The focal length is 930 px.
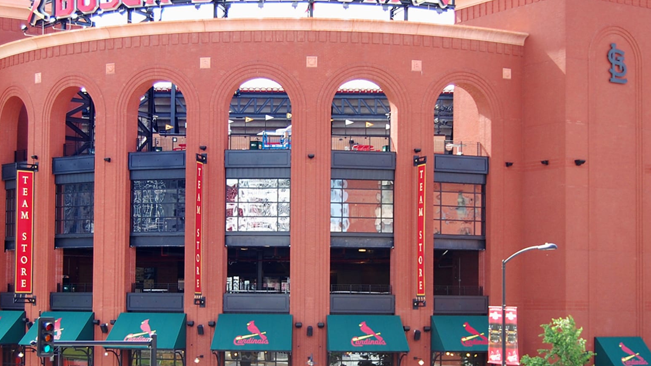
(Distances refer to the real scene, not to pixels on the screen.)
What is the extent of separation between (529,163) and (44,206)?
26838 millimetres

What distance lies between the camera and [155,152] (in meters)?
49.0

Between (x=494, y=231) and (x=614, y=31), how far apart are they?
12.4m

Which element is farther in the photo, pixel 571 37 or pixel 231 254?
pixel 231 254

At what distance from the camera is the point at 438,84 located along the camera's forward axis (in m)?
49.6

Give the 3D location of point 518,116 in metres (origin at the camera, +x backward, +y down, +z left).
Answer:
(-50.95, -3.59, -10.37)

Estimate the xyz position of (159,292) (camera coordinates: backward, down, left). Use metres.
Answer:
(-49.18, 5.85, 8.84)

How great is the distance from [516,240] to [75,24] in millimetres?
32558

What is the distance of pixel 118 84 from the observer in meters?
49.9

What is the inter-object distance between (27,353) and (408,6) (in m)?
28.5

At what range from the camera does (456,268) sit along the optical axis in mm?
55821

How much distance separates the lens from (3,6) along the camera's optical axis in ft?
185

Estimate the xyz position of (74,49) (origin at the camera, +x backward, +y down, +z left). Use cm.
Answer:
(-5130, -741, 1392)

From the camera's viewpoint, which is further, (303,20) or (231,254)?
(231,254)

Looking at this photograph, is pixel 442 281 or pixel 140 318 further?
pixel 442 281

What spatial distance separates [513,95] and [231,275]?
2417 cm

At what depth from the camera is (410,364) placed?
47.8m

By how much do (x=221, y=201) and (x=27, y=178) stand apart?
1166 centimetres

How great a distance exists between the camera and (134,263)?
5064 cm

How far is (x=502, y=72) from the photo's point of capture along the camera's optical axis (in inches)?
2001

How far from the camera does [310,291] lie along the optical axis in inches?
1864
